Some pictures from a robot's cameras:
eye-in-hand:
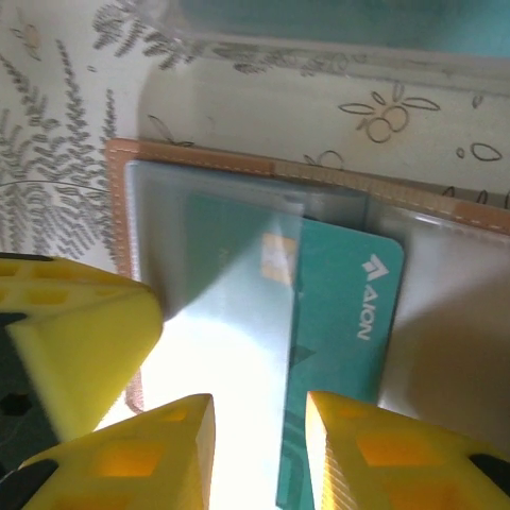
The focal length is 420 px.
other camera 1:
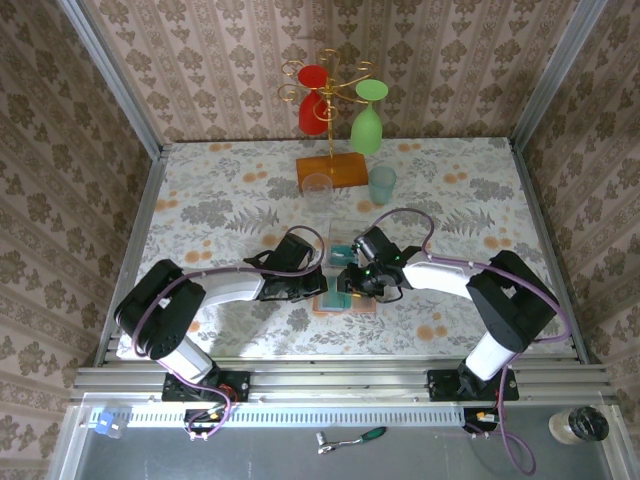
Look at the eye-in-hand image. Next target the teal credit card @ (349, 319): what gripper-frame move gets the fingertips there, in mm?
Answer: Shift 19 mm to the right, 22 mm up and 5 mm forward.
